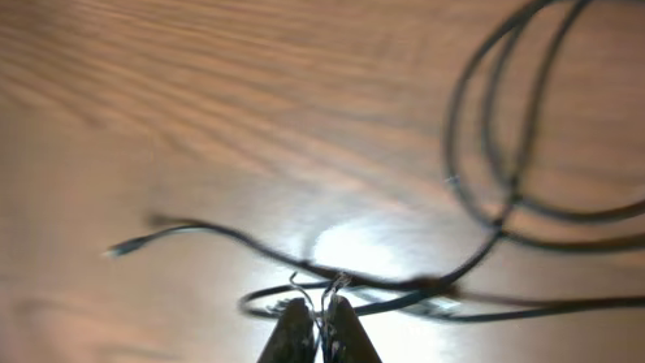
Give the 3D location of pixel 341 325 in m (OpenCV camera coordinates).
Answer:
(0.004, 0.028, 0.082)

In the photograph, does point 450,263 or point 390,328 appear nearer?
point 450,263

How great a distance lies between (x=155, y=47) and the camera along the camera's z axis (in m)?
0.311

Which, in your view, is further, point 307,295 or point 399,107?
point 307,295

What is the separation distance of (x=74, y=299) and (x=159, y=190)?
0.163 meters

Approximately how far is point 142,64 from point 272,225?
0.520ft

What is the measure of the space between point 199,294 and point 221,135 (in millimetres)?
133

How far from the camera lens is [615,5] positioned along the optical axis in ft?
0.698

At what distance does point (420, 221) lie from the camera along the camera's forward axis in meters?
0.266

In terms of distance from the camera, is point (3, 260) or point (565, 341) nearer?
point (565, 341)

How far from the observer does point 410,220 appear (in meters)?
0.268

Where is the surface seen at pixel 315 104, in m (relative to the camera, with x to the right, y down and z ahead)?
(-0.005, -0.050, 0.276)

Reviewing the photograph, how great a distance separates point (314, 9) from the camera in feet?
0.870

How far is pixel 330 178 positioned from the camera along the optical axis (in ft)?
0.924

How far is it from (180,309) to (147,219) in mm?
80

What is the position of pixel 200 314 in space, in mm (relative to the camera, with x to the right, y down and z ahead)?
(-100, 109, 343)

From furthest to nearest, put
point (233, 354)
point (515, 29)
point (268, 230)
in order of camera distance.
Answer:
point (233, 354) > point (268, 230) > point (515, 29)

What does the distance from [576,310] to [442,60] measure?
0.163m

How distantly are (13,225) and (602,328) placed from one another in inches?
19.56

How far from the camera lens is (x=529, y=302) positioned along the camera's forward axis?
0.827 ft

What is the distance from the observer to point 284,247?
30.4 cm

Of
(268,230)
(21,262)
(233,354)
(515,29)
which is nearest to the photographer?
(515,29)

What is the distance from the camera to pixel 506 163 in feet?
0.797
